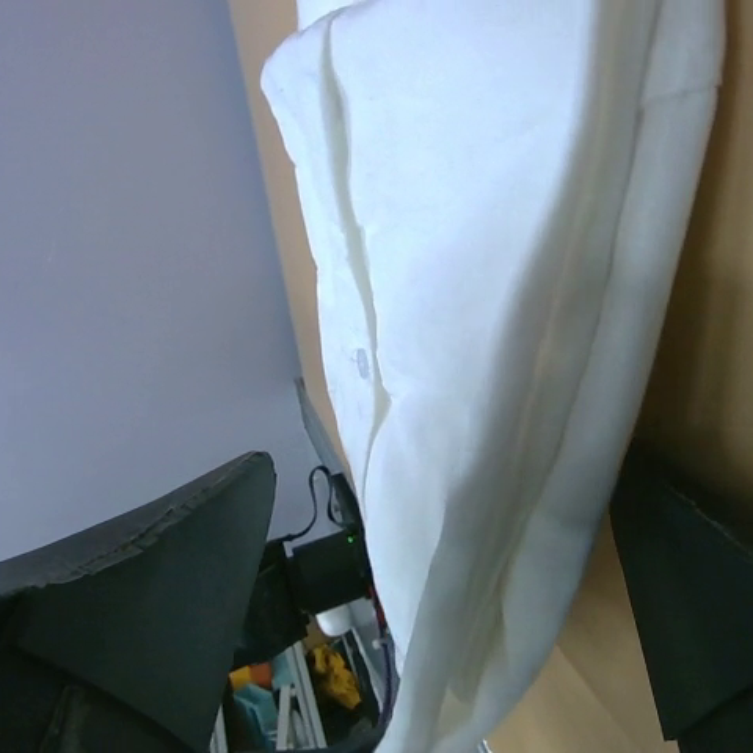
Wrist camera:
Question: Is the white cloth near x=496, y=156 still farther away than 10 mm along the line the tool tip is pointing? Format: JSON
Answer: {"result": true}

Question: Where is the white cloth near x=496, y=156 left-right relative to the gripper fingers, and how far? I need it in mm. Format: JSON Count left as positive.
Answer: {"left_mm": -11}

